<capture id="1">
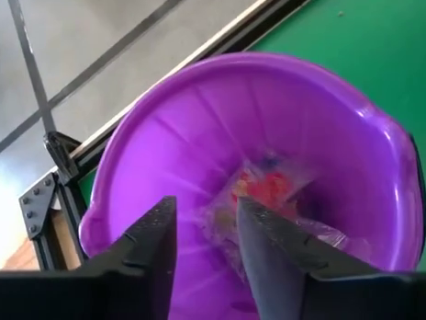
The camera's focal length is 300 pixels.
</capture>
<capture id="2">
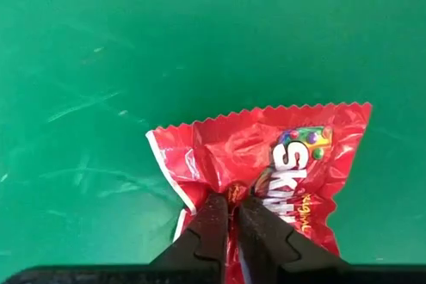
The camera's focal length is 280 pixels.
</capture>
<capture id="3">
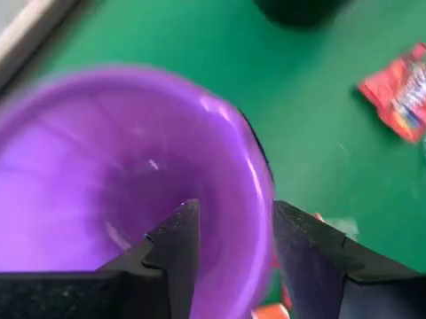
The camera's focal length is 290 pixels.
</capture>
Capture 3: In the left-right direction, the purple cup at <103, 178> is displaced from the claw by 108 mm to the left.
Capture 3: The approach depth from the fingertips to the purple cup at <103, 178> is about 143 mm.
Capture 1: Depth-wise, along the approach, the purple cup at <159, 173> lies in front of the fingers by 112 mm.
